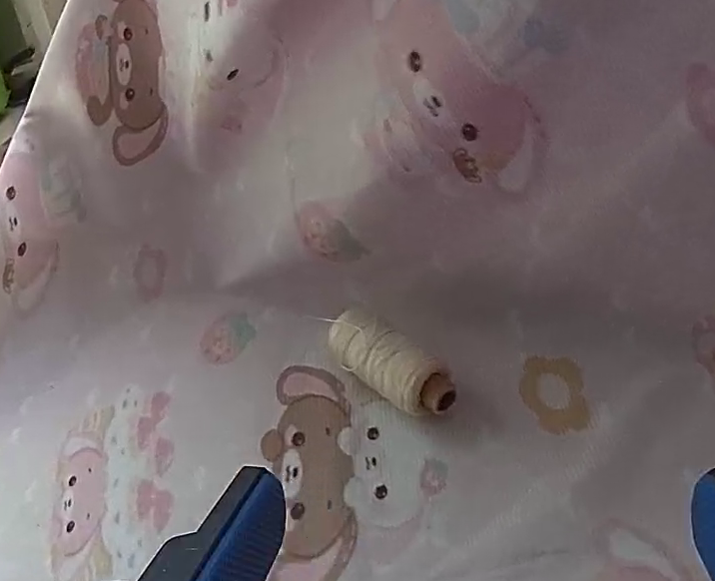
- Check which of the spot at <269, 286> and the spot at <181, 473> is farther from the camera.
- Seen from the camera, of the spot at <269, 286> and the spot at <181, 473> the further one is the spot at <269, 286>.
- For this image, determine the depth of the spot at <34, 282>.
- The estimated depth of the spot at <34, 282> from the camera is 29.6 cm.
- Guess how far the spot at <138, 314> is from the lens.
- The spot at <138, 314> sits 29.4 cm from the camera.
